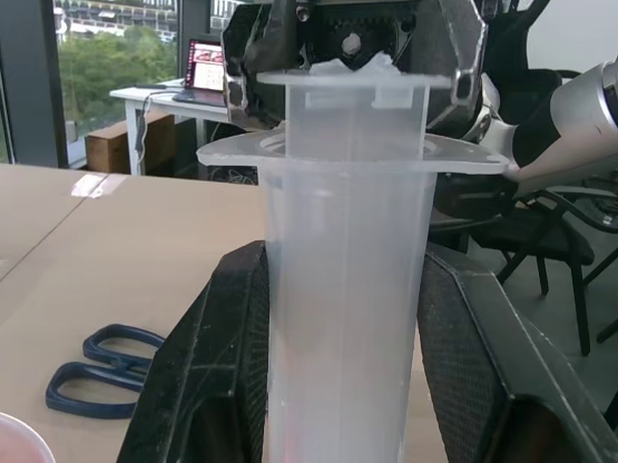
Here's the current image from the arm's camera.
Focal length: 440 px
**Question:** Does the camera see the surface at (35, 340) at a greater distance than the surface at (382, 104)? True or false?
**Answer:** True.

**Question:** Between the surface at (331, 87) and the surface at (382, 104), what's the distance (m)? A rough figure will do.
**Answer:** Around 0.01 meters.

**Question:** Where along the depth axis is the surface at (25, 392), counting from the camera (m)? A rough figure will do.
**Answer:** Around 0.27 meters.

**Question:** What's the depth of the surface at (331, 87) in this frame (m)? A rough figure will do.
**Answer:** Around 0.08 meters.

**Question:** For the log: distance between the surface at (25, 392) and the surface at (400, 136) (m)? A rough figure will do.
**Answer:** Around 0.30 meters.

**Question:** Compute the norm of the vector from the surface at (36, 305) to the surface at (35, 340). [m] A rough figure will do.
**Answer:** Around 0.05 meters.

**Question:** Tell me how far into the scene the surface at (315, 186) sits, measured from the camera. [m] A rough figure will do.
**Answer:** Around 0.08 meters.

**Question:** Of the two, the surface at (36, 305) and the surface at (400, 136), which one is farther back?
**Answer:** The surface at (36, 305).

